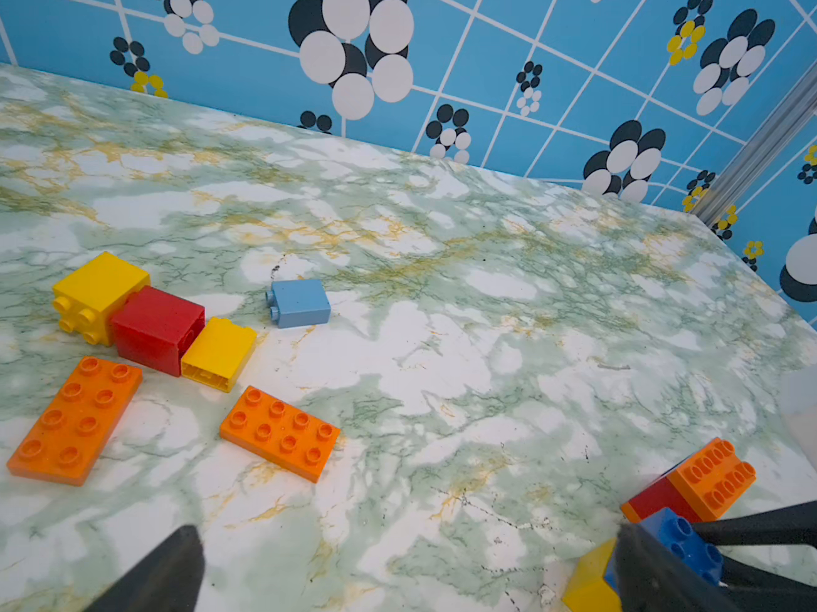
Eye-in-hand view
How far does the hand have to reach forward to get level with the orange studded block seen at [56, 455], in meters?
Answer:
0.093 m from the fingertips.
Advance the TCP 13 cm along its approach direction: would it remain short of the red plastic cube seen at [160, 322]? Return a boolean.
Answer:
true
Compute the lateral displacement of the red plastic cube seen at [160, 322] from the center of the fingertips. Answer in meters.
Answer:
0.144 m left to line up with the red plastic cube seen at [160, 322].
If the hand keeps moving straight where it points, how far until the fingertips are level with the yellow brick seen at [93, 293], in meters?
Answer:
0.166 m ahead.
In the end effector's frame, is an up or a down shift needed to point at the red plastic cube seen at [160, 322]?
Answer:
In the tool frame, the vertical direction toward the red plastic cube seen at [160, 322] is down.
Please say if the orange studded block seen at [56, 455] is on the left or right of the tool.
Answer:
Left!
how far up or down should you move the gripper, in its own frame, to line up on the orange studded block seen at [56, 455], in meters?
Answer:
The gripper's vertical error to the orange studded block seen at [56, 455], expressed in its own frame, is 0.067 m down.
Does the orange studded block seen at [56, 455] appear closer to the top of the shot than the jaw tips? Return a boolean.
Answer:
True.
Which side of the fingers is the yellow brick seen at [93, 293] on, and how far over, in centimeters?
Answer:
Estimate: 18.3 cm left.
